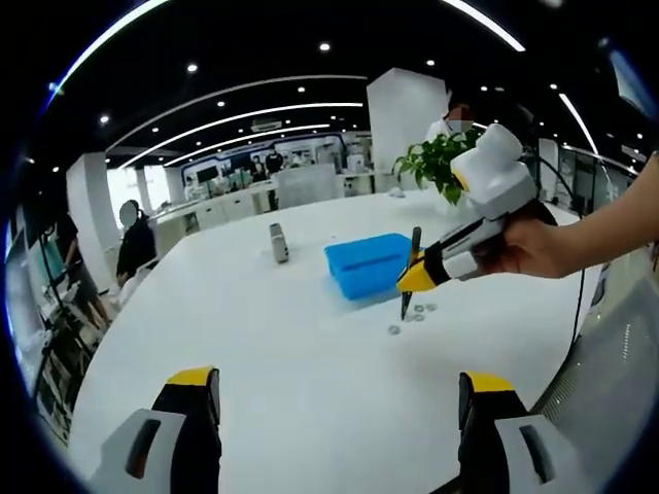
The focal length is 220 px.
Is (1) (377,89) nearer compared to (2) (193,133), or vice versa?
(1) (377,89)

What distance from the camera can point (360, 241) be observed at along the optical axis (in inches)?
17.39

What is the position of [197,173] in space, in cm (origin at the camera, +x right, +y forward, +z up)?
(-324.6, 377.8, 208.6)

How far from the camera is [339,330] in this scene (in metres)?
0.296

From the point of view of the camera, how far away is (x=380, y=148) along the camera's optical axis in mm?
3044

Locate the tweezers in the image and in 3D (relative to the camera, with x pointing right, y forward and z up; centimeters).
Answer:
[416, 243], at (8.6, 23.8, 2.6)

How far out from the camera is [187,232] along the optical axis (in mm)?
2913

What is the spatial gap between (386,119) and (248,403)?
357.2cm

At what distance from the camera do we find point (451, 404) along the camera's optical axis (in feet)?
0.562

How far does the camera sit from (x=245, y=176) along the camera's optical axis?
4400mm

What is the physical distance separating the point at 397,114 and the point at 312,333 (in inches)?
130.02

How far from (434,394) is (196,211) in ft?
9.172

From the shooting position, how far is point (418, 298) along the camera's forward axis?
0.338 meters

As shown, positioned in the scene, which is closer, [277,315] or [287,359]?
[287,359]

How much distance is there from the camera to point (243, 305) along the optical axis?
1.218 ft

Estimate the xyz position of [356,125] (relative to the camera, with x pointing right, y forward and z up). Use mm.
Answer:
(399, 4844, 3707)

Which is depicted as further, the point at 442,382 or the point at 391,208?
the point at 391,208

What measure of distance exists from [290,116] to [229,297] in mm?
5417
